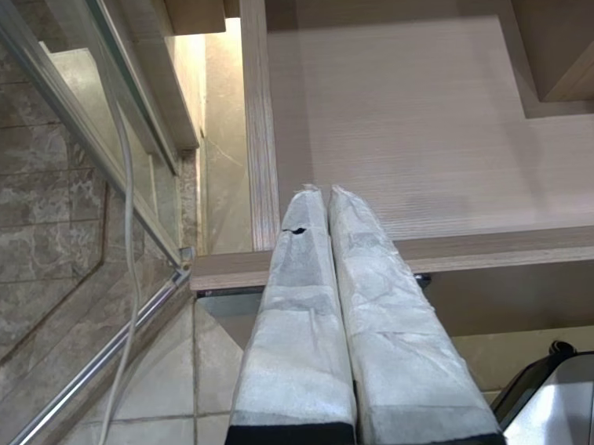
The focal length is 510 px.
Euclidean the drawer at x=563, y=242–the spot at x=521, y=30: 363 millimetres
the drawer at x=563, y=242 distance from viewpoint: 212 millimetres
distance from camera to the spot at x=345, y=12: 512 millimetres
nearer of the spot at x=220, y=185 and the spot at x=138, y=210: the spot at x=138, y=210
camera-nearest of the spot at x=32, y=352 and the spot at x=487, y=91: the spot at x=487, y=91
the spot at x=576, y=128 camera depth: 473 millimetres
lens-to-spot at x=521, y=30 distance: 500 millimetres
